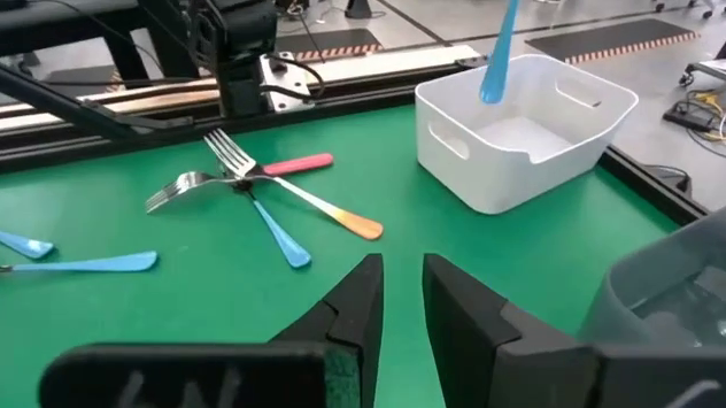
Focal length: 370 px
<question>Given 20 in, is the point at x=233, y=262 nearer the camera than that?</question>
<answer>Yep.</answer>
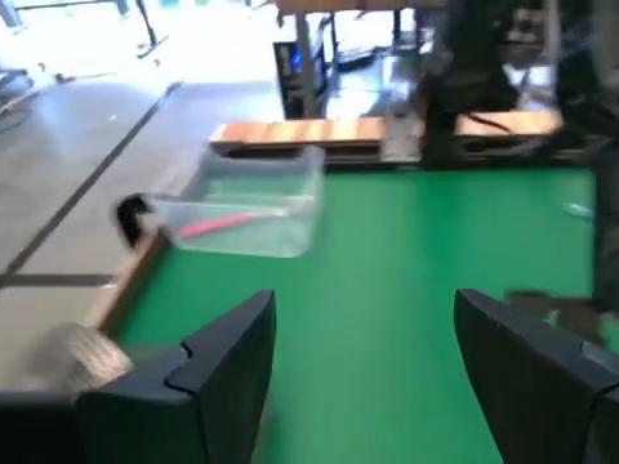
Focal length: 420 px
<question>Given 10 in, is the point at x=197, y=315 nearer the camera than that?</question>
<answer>Nope.</answer>
